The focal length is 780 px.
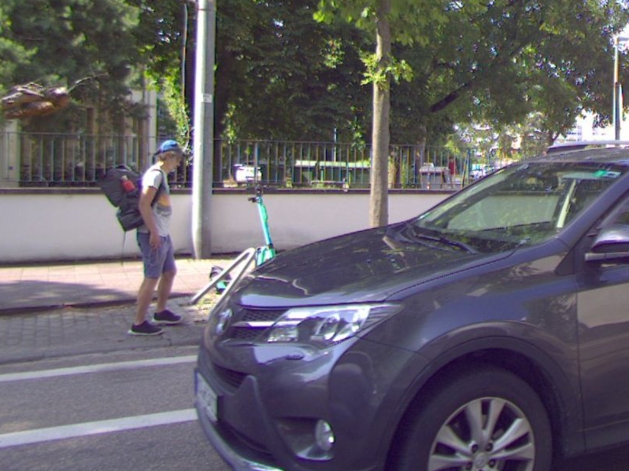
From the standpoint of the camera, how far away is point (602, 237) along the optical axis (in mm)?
3338

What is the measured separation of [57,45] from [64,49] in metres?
0.14

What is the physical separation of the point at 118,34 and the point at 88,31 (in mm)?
615

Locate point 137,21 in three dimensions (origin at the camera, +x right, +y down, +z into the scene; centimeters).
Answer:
(-395, -478, 1886)

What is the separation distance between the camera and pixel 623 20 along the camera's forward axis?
1984cm

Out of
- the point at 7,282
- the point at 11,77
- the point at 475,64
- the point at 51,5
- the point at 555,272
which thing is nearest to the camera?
the point at 555,272

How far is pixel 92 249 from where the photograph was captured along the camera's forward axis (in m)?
12.1

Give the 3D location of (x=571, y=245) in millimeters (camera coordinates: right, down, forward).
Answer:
(1138, 53, 3311)

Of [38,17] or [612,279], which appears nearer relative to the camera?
[612,279]

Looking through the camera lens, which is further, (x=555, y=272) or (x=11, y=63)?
(x=11, y=63)

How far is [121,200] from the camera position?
24.8 feet

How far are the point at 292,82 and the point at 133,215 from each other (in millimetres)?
13819

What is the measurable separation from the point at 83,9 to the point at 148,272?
35.8ft

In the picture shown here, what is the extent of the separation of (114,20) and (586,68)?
1228 cm

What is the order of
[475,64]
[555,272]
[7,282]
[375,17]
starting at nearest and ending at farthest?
[555,272]
[375,17]
[7,282]
[475,64]

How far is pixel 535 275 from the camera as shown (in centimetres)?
323

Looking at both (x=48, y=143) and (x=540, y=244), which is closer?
(x=540, y=244)

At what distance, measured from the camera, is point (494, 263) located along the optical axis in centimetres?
311

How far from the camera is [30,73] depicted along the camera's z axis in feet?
49.4

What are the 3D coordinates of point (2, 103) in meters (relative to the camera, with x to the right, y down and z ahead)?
(-5.28, -2.27, 14.87)

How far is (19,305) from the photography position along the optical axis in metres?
8.95

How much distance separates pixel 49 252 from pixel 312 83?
35.7 ft

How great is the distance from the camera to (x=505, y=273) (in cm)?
319
